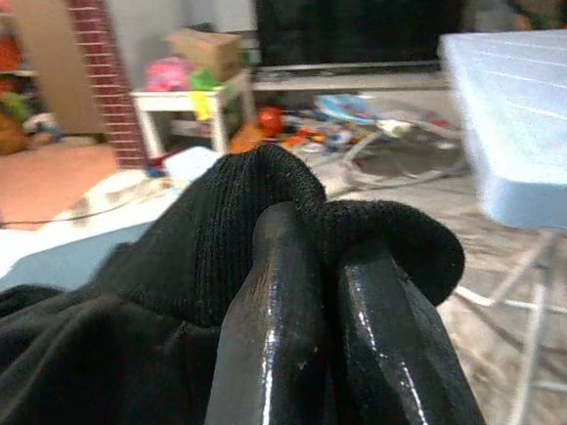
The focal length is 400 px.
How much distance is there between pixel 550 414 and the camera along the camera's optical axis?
86.2 centimetres

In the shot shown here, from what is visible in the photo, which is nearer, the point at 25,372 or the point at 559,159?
the point at 25,372

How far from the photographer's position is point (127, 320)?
94 mm

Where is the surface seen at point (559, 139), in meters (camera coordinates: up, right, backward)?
(0.066, 0.250, -0.349)

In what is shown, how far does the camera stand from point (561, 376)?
93.1 cm

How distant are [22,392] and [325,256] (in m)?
0.070

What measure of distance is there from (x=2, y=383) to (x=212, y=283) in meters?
0.051

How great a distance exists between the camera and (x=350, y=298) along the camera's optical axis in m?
0.063

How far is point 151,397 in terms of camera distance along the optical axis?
9.4 cm

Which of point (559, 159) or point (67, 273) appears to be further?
point (67, 273)

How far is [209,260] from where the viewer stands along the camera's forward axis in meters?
0.097

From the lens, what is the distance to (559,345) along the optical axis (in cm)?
100.2

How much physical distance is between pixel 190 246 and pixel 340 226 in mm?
44

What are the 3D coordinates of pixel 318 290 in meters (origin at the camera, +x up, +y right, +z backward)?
(-0.012, 0.006, -0.063)

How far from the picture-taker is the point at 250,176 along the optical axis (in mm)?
99

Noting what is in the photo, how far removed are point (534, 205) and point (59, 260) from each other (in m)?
0.514

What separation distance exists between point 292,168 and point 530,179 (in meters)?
0.272

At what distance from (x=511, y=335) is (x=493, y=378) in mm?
161

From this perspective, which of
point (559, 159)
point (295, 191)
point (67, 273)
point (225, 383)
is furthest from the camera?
point (67, 273)

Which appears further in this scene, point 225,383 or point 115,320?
point 115,320

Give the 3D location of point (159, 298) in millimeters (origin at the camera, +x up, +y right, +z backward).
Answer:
(-21, -30, -97)

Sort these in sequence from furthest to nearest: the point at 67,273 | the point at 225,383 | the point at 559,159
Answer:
the point at 67,273 → the point at 559,159 → the point at 225,383

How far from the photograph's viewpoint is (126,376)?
3.70 inches
